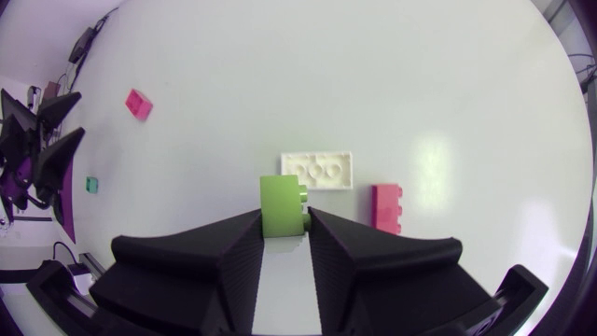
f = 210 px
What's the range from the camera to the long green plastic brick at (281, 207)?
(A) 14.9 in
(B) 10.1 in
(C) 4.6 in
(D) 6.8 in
C

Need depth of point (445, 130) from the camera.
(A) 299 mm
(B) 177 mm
B

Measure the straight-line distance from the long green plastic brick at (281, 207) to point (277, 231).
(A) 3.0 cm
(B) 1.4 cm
B

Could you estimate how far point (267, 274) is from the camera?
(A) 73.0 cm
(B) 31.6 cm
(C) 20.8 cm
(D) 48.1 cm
C

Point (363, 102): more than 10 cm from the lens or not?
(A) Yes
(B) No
A

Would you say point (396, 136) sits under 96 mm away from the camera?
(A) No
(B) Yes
A

